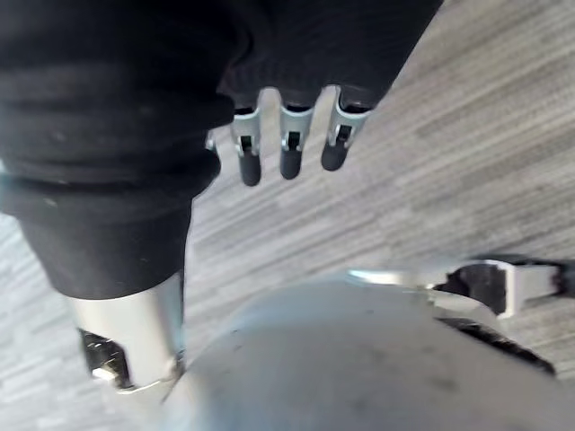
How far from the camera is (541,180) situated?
457mm

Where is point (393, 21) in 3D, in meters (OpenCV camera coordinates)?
(0.028, -0.050, 0.066)

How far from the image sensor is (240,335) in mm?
114

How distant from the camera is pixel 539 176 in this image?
1.507ft

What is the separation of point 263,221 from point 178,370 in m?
0.633

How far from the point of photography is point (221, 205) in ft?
2.575

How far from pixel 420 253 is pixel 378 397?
0.504 meters

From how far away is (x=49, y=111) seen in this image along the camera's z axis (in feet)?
0.119

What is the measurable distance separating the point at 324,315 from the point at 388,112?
59.9 cm

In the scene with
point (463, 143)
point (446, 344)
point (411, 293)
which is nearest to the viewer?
point (446, 344)

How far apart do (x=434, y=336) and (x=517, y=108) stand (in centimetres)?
59.1

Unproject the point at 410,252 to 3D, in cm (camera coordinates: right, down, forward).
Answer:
(25.6, 5.5, 53.2)

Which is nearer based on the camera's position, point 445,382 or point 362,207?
point 445,382

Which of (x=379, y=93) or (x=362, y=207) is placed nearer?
(x=379, y=93)

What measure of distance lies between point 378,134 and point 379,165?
7.4 cm

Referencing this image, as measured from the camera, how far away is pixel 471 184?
1.656ft

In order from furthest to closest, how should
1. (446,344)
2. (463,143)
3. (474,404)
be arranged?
(463,143) > (446,344) > (474,404)

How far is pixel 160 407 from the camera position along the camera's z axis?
85mm

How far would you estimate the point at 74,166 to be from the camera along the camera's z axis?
42 millimetres

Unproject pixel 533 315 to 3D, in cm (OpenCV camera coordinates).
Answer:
(41.1, 14.8, 43.1)

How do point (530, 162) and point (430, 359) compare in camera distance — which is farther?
point (530, 162)

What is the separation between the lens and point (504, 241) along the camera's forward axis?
46.6 cm

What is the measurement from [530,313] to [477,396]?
502mm
